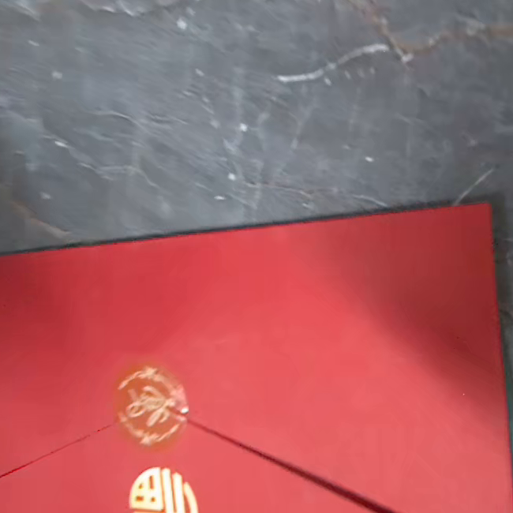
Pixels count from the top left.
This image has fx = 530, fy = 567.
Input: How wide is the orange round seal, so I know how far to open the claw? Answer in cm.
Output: Just about 2.6 centimetres.
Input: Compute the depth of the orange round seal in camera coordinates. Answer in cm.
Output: It's roughly 18.1 centimetres from the lens.
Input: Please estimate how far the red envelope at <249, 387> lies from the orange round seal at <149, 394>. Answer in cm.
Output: It's about 3.8 centimetres.
